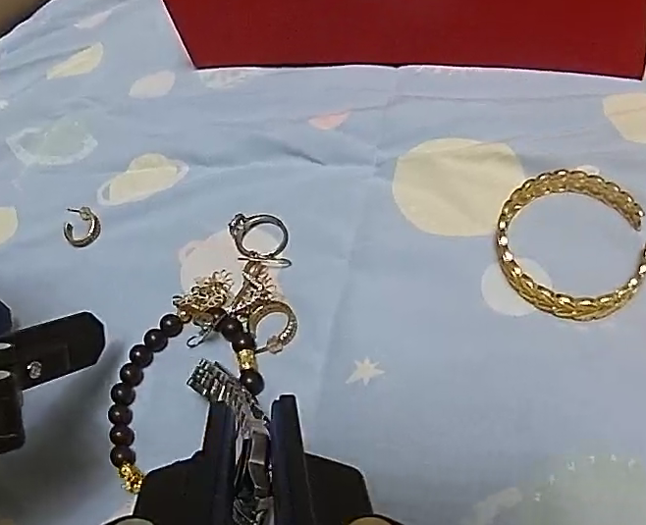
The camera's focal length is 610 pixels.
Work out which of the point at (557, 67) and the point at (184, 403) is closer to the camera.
The point at (184, 403)
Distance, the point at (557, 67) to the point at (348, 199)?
11.8 cm
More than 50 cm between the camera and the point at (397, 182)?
No
